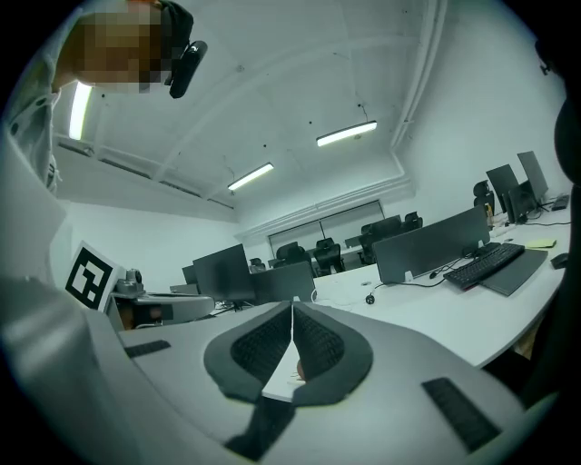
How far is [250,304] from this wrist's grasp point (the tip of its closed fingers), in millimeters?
982

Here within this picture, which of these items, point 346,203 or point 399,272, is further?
point 346,203

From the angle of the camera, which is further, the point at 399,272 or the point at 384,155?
the point at 384,155

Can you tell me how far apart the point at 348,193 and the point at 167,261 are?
13.903 feet

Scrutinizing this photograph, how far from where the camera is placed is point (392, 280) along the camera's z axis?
0.62m

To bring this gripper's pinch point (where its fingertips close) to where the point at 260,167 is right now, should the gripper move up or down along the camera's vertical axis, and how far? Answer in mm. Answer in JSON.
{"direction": "up", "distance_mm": 1412}

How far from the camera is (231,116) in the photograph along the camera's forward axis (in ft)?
6.04

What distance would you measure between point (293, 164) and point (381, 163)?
240.1cm

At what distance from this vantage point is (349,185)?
3.40 metres

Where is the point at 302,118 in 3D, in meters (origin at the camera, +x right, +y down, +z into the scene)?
(0.198, -2.256, 2.208)

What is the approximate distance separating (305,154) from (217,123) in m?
2.12

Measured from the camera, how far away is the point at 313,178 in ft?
12.19

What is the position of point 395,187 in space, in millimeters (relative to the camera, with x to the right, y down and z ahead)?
(2758, -1260, 3087)

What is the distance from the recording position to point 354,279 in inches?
38.54

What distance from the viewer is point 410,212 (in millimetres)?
2995

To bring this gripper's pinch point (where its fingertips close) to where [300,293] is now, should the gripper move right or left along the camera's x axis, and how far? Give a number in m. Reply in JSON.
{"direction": "right", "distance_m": 0.053}

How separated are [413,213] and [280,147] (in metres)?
3.31

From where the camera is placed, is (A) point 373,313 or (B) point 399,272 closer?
(A) point 373,313

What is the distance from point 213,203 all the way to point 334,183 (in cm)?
363.9

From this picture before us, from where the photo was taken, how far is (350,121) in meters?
2.34

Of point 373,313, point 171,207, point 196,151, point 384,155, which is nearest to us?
point 373,313

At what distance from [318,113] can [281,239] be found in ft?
11.62

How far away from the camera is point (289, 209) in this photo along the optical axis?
13.015 ft

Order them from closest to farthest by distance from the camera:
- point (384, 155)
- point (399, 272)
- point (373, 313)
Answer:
point (373, 313) < point (399, 272) < point (384, 155)

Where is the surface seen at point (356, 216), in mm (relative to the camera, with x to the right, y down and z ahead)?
(1826, -510, 3717)

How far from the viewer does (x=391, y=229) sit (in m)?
1.35

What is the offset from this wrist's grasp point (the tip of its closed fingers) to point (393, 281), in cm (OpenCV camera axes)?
(54.4, 19.5, 50.9)
